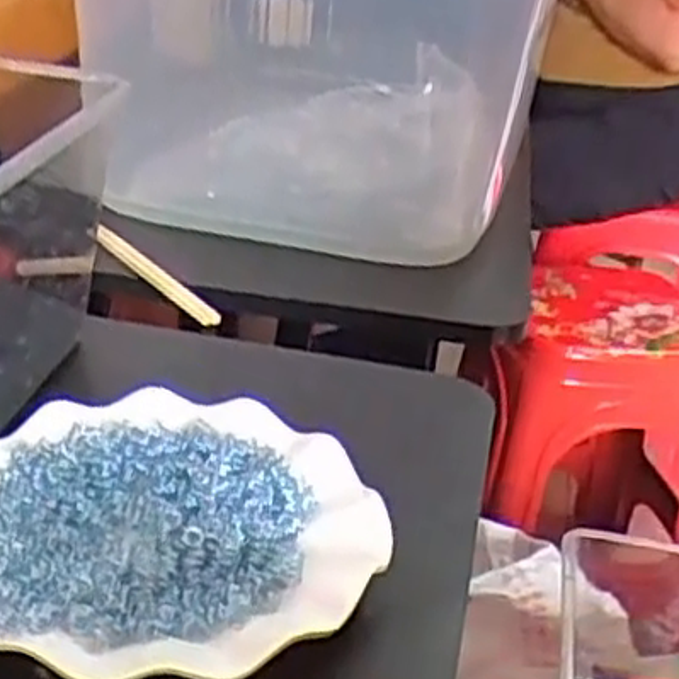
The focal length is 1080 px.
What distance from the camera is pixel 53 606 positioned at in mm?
388

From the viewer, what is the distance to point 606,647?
1.11 metres

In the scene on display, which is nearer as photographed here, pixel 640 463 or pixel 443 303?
pixel 443 303

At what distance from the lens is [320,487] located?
477 millimetres

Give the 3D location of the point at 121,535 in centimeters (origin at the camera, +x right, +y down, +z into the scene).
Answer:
(-9.2, 8.3, 44.6)

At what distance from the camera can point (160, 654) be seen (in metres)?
0.38

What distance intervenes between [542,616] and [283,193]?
0.55 metres

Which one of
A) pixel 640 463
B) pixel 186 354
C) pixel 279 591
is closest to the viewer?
pixel 279 591

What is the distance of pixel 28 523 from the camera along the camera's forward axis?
438 millimetres

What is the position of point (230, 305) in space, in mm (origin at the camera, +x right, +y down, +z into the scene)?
(-72, -22, 714)

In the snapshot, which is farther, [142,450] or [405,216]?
[405,216]

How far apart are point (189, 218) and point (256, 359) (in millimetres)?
186

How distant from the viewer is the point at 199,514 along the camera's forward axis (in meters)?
0.45

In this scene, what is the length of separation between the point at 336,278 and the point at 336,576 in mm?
394

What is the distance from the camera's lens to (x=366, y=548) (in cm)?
43.3

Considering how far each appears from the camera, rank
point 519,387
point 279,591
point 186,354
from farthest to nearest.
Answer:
point 519,387
point 186,354
point 279,591

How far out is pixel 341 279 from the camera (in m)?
0.79

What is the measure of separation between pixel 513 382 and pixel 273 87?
1.504ft

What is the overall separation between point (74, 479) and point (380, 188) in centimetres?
44.0

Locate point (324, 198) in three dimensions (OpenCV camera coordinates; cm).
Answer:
(-1.2, -10.8, 83.7)

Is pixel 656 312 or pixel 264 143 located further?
pixel 656 312

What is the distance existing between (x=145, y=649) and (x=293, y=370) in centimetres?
27.2

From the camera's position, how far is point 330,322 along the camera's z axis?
71.5 centimetres
